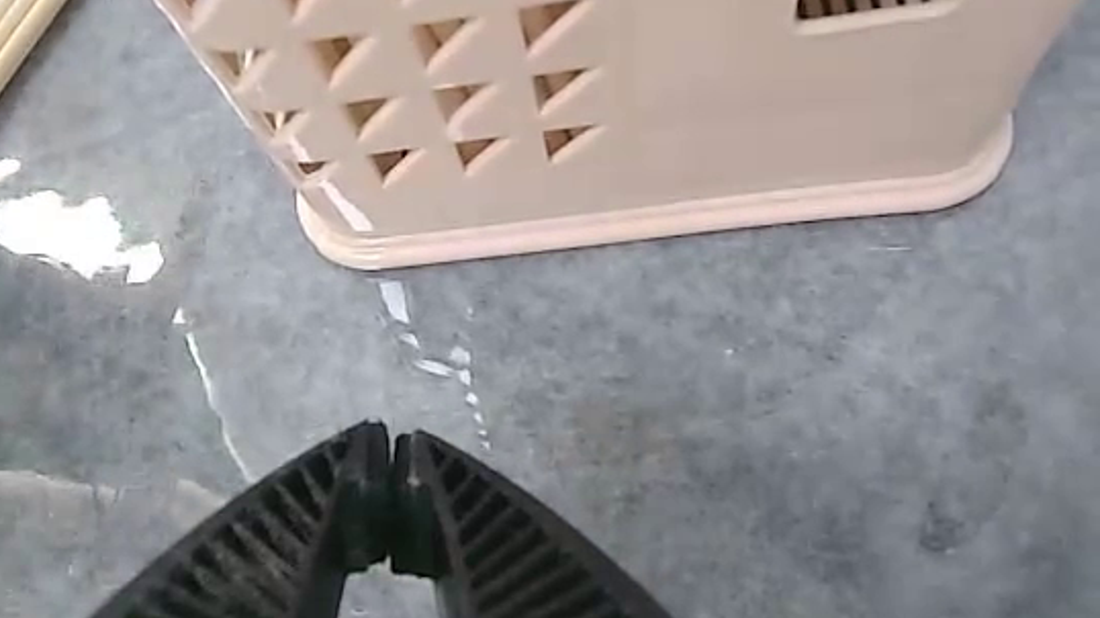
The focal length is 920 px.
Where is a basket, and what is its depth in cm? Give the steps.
Position in the image: (653, 35)
Edge pixels: (187, 40), (1051, 40)
Apparent span = 1051 - 187 = 864 px
Physical span: about 13.0 cm
Distance from the camera = focal length * physical span / apparent span = 920 * 13.0 / 864 = 13.8 cm
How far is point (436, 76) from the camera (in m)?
0.142
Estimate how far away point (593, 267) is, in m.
0.190
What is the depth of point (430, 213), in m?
0.183
